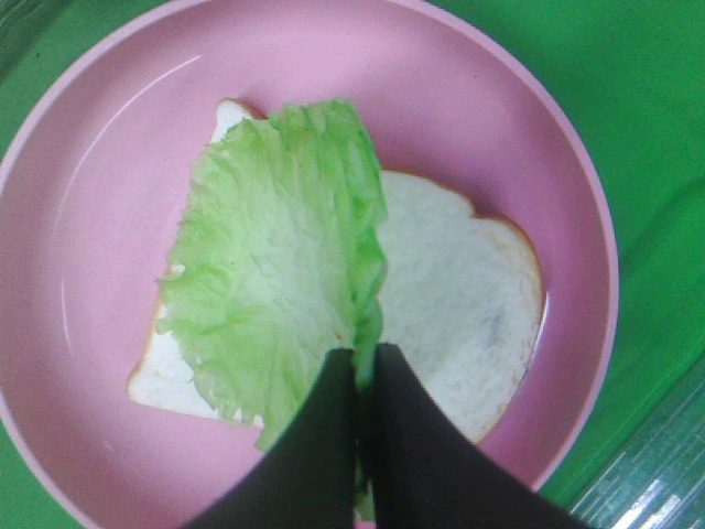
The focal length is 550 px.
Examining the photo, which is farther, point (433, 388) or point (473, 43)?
point (433, 388)

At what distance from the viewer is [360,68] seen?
0.192 metres

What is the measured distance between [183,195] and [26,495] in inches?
5.23

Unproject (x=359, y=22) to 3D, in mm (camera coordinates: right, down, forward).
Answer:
(2, -72, 179)

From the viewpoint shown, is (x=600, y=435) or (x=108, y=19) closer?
(x=108, y=19)

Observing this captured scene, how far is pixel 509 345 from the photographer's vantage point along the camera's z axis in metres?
0.196

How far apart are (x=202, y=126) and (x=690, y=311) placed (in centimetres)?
21.0

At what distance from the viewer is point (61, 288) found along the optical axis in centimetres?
18.9

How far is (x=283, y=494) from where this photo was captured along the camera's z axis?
0.068 m

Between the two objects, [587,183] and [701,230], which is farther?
[701,230]

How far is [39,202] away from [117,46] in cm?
5.6

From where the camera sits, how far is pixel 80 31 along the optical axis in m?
0.188

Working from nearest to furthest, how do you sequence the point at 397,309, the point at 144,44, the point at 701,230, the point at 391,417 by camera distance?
the point at 391,417
the point at 144,44
the point at 397,309
the point at 701,230

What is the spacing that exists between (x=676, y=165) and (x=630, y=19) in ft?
0.197

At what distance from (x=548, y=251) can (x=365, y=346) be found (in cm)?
11.1

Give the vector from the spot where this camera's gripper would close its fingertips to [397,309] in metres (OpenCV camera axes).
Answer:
(0.015, -0.009, 0.069)

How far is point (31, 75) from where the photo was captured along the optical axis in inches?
7.40

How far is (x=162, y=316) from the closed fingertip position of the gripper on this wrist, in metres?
0.085

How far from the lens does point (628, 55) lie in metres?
0.212

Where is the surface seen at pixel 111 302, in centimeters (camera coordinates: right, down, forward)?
(-8.6, 2.1, 19.7)

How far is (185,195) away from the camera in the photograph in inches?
7.68

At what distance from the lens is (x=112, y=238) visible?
0.636ft

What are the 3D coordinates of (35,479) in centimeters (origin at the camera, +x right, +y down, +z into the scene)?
(-12.2, 9.1, 21.3)

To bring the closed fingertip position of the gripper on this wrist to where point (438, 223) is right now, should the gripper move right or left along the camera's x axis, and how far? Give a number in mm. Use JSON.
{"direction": "right", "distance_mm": 29}

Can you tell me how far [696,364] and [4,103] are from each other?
0.942ft

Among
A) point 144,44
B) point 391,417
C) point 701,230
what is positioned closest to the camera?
point 391,417

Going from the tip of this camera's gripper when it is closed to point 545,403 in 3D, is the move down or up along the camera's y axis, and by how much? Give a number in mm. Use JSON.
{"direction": "down", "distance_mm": 29}
